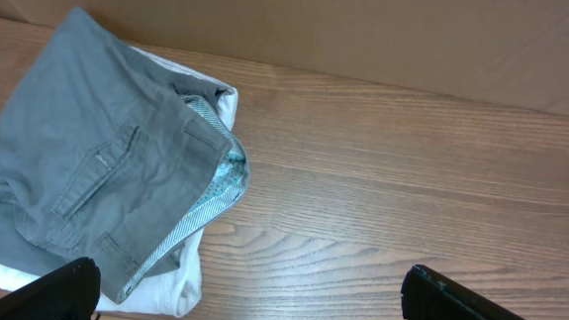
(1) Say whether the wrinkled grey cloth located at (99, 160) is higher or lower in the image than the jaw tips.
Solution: Higher
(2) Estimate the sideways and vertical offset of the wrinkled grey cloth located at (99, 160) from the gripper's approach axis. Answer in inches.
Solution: Left: 6.3 inches, down: 2.8 inches
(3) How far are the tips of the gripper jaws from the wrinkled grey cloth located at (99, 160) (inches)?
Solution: About 11.2 inches
